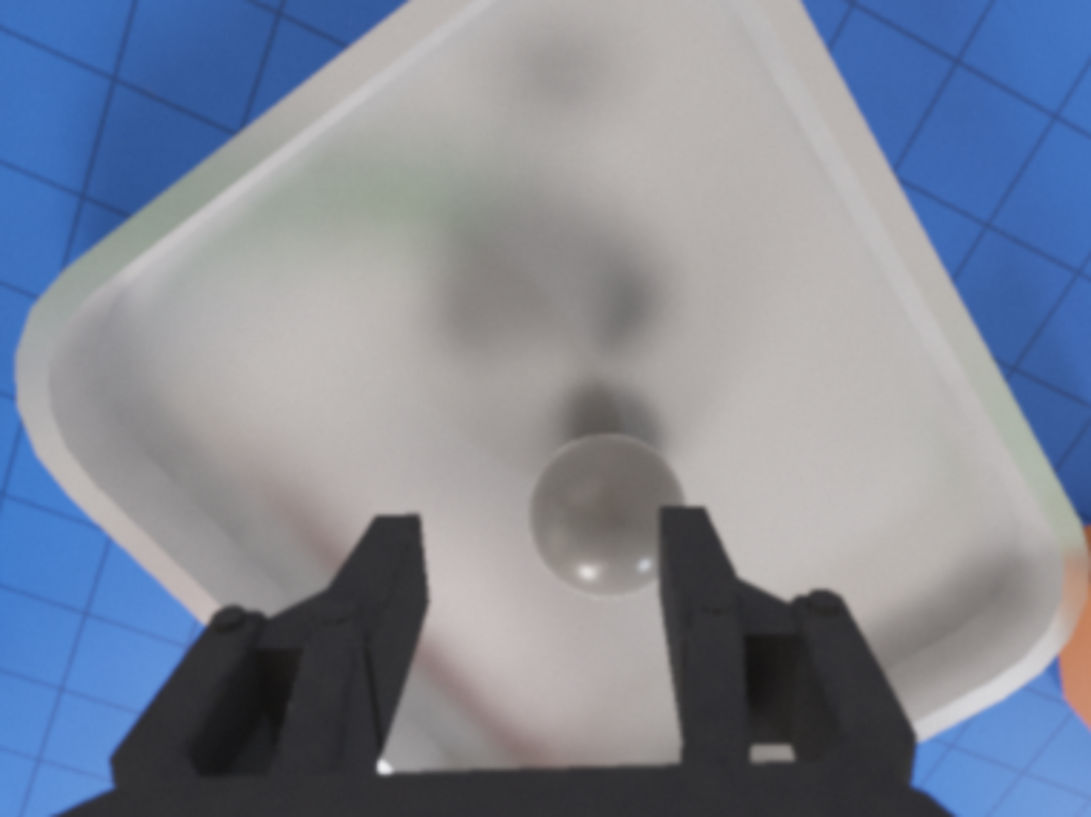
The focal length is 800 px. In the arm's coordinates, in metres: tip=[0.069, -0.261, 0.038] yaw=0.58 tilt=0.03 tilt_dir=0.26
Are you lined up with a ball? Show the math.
Ball: at (601, 515)
Spot straight below the gripper: (546, 412)
Error right in the image ≈ 0.011 m
Error up in the image ≈ -0.010 m
Image right, in the arm's axes = (cos(yaw), sin(yaw)) = (cos(0.58), sin(0.58)) = (0.836, 0.548)
Image up, in the arm's axes = (-sin(yaw), cos(yaw)) = (-0.548, 0.836)
Move = error right * image right + error up * image up = 0.011 * (0.836, 0.548) + (-0.010) * (-0.548, 0.836) = (0.015, -0.002) m
New position = tip + move = (0.069, -0.261) + (0.015, -0.002) = (0.084, -0.263) m
Length of the move = sqrt(0.015^2 + (-0.002)^2) = 0.015 m
Lined up (within 0.02 m)? 0.015 < 0.02, so yes
